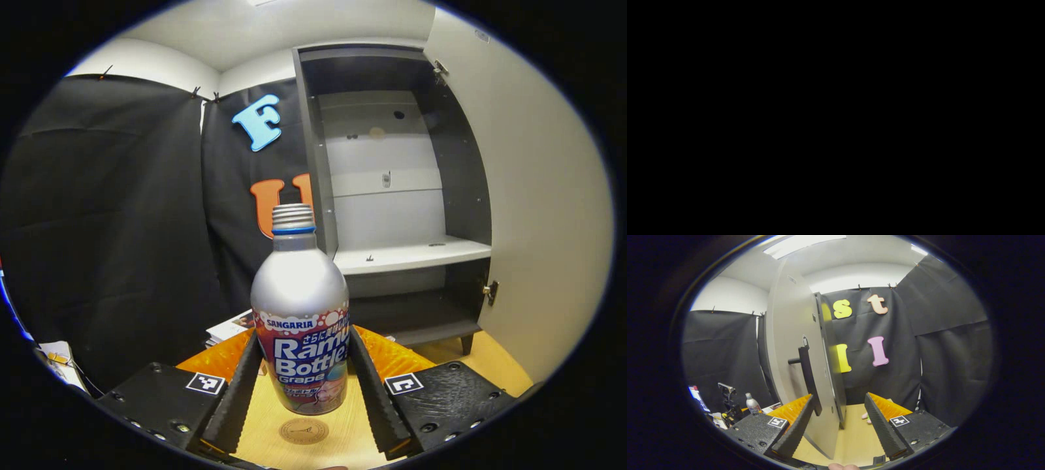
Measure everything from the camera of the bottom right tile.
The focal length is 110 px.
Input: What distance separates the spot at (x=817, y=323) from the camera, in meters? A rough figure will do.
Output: approximately 0.47 m
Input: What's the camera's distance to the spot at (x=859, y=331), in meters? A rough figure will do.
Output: approximately 1.02 m
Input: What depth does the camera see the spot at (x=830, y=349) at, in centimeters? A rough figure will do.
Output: approximately 55 cm
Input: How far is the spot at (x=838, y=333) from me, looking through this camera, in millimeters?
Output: approximately 1047 mm
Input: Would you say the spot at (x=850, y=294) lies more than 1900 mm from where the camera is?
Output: no
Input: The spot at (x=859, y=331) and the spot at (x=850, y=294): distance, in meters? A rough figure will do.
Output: approximately 0.55 m
